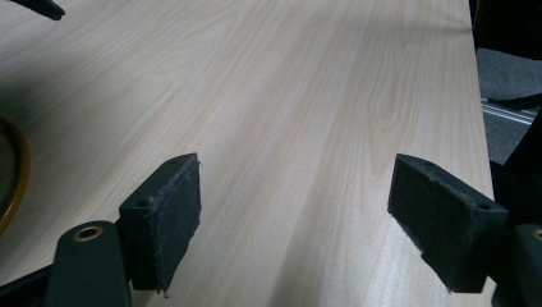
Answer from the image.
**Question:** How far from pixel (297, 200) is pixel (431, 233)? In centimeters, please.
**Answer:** ~8.4 cm

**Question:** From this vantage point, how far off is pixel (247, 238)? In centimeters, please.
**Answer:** ~14.3 cm

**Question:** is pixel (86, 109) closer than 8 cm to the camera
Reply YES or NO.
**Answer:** NO

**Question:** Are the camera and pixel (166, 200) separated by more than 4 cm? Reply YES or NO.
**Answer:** YES

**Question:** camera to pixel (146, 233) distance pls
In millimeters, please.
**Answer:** ~66 mm

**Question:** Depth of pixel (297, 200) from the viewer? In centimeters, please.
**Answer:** ~15.7 cm

